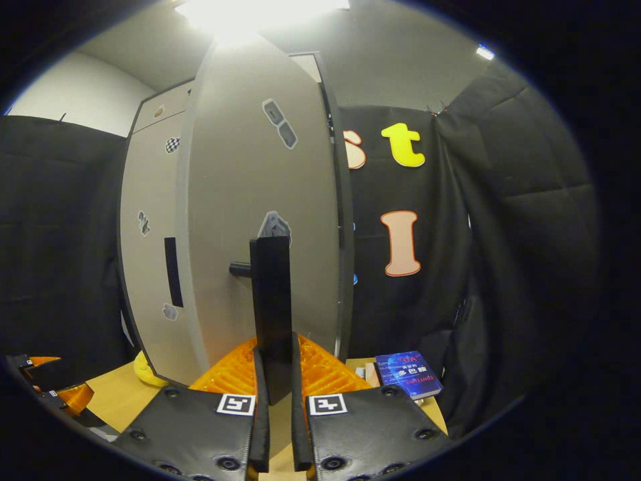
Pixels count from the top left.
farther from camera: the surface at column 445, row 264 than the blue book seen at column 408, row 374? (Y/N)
Y
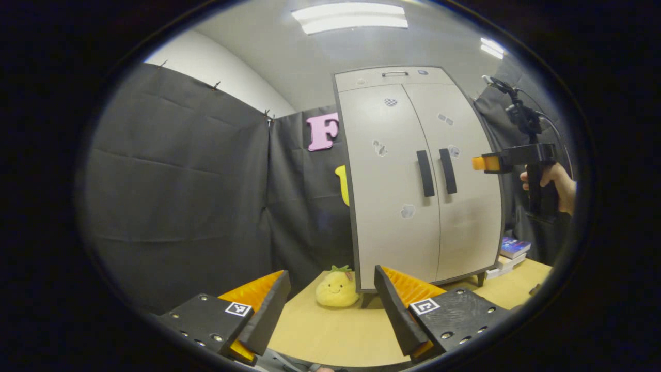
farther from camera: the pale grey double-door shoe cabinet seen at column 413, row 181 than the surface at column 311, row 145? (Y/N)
N
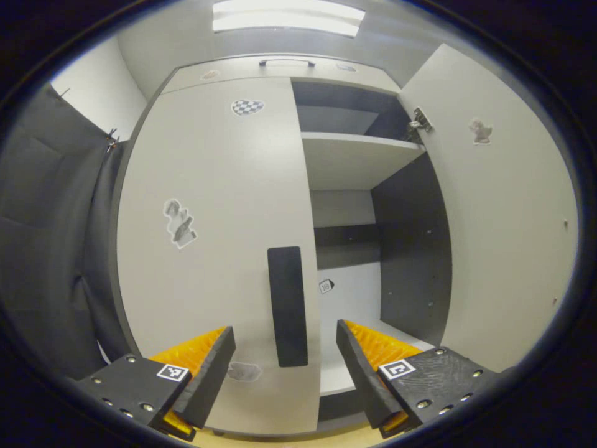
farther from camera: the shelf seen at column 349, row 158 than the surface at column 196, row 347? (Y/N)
Y
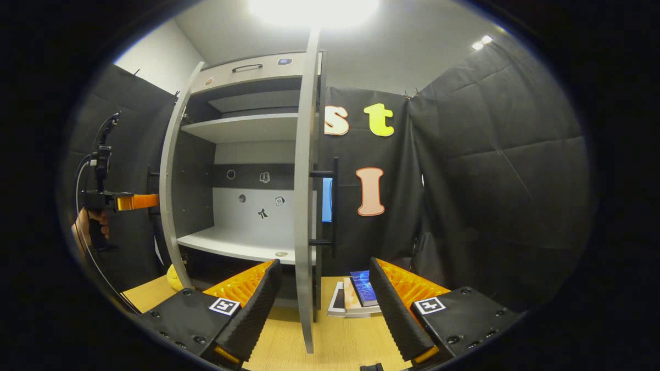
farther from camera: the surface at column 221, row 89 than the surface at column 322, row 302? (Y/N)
N
